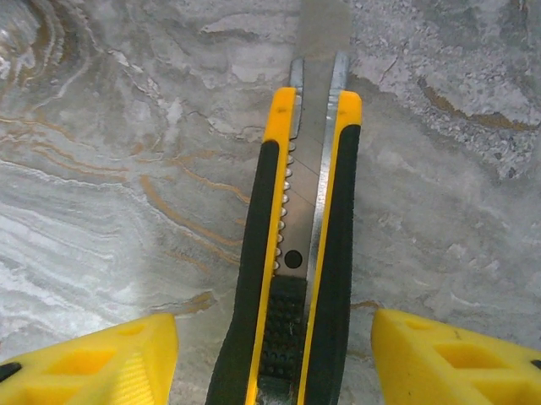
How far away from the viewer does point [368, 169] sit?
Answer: 11.2 cm
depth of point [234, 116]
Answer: 12.0 cm
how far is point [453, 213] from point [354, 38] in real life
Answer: 6.9 cm
